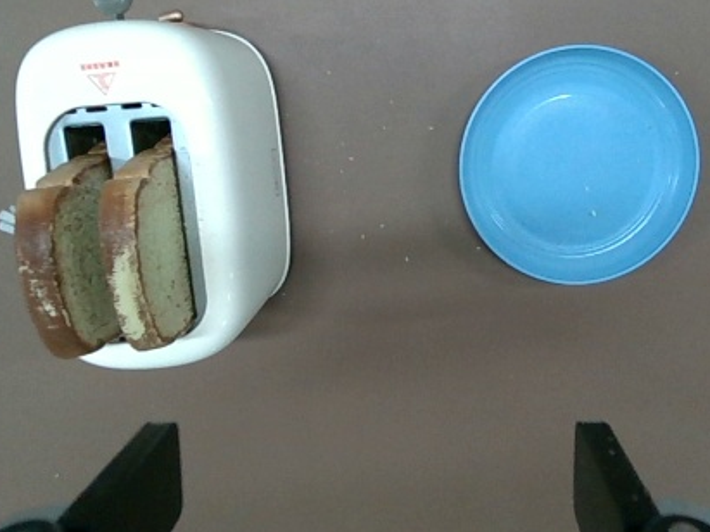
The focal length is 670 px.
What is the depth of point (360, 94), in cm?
56.3
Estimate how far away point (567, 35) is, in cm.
55.7
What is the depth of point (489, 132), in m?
0.56
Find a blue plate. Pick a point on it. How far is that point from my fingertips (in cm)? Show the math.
Where the fingertips would meet: pixel (379, 436), depth: about 16.4 cm
Blue plate: pixel (579, 159), depth: about 56.4 cm
Forward = object depth - fingertip depth = 56.4 - 16.4 = 40.0 cm
Right of the fingertips: about 14.3 cm
Down from the fingertips: about -8.2 cm
Total distance = sqrt(forward^2 + right^2 + down^2) = sqrt(40.0^2 + 14.3^2 + (-8.2)^2) = 43.3 cm
